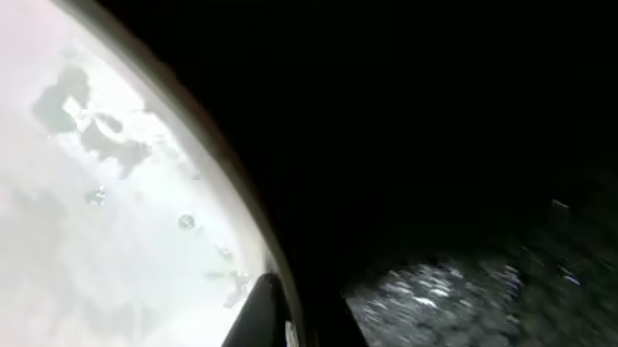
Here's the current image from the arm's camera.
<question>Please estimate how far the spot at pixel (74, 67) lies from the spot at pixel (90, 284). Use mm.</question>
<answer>Approximately 51 mm.</answer>
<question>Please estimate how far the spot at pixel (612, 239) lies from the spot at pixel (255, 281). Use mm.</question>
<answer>Approximately 65 mm.</answer>
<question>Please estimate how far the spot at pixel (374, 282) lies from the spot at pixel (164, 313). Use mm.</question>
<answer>Approximately 47 mm.</answer>
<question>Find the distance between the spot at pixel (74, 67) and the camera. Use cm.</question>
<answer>Approximately 8.7 cm.</answer>
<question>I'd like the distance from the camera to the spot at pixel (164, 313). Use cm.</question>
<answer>It's about 10.9 cm away.</answer>
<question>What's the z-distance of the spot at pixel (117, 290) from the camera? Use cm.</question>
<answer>Roughly 10.9 cm from the viewpoint.</answer>
